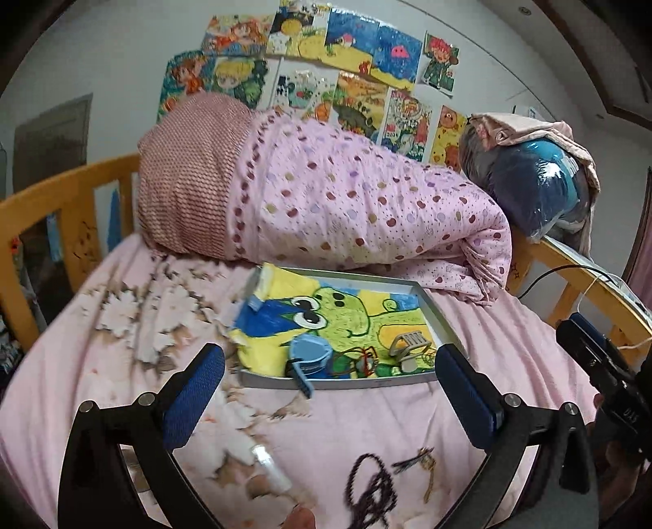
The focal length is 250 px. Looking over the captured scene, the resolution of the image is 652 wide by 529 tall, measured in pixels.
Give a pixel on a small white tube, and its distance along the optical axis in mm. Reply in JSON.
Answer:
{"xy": [271, 466], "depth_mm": 192}

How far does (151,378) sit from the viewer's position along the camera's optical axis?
22.2 cm

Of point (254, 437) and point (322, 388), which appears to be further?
point (322, 388)

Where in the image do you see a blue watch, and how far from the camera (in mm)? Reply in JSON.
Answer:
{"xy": [309, 353], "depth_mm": 296}

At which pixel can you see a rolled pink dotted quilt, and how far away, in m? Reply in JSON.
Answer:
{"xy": [346, 204], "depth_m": 0.452}

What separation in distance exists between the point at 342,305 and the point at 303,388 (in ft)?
0.78

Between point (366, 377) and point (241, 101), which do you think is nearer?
point (366, 377)

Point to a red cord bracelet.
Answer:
[359, 363]

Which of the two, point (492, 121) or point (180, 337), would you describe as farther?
point (492, 121)

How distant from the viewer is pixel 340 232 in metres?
0.46

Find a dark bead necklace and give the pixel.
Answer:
(373, 486)

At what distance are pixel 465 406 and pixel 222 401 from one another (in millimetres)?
265

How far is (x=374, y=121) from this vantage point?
40.51 inches

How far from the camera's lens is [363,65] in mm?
862

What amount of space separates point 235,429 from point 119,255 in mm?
405

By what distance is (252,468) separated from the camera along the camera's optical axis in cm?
18.5

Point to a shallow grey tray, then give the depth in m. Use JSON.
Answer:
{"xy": [442, 322], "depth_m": 0.432}

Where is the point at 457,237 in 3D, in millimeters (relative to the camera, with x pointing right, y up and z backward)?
(288, 82, -496)

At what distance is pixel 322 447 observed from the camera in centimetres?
22.5

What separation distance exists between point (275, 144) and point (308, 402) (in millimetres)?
479

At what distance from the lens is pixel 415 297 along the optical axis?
51.9cm

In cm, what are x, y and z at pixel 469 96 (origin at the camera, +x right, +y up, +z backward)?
(82.6, 103.7, -100.7)

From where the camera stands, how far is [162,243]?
432 mm
